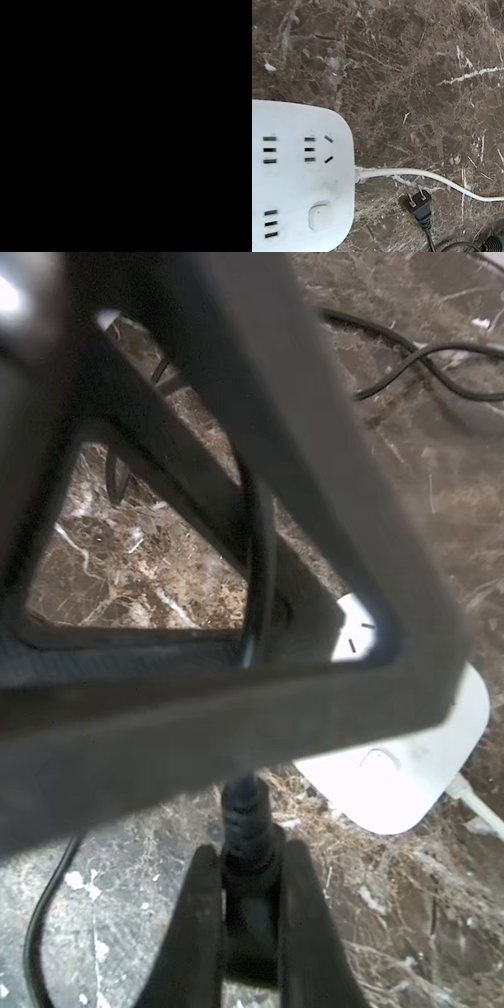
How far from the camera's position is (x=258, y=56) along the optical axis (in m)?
0.234

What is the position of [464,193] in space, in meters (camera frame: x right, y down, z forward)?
(0.121, 0.088, 0.397)

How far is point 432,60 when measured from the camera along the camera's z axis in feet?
1.179

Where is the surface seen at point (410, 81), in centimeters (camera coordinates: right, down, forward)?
(3.8, -4.4, 33.1)

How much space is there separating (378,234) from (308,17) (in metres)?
0.186

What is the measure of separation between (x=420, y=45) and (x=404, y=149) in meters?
0.113

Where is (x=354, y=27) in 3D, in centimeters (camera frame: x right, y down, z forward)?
(-1.6, -8.0, 28.6)

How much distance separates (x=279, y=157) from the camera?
0.676 feet

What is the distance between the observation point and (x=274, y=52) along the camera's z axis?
24.0 centimetres

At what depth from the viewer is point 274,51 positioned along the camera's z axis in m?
0.240

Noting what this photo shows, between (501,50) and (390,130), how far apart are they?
0.961 feet

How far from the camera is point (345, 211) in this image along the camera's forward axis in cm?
23.5

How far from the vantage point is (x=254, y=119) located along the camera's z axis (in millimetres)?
198

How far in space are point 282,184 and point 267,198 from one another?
0.44 inches

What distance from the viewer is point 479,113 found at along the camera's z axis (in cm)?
43.1

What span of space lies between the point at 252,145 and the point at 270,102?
2.6cm

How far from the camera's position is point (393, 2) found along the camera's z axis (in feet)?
1.050

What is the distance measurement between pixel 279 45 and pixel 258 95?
3.7 centimetres
